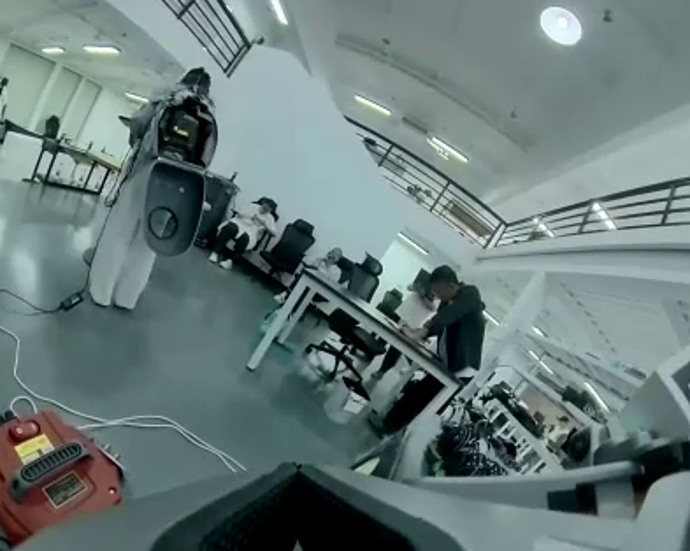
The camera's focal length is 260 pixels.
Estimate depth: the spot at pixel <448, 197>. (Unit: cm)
I'd estimate 575.8 centimeters.

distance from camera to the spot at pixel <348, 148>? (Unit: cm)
About 416.6 centimeters from the camera.

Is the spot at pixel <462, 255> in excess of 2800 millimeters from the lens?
yes

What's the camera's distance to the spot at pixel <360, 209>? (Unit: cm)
Looks like 427.8 centimeters.

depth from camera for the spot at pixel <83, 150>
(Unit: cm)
The camera is 250.4 centimeters from the spot at pixel <83, 150>.

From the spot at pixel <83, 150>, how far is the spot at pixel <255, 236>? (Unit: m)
About 2.752 meters.

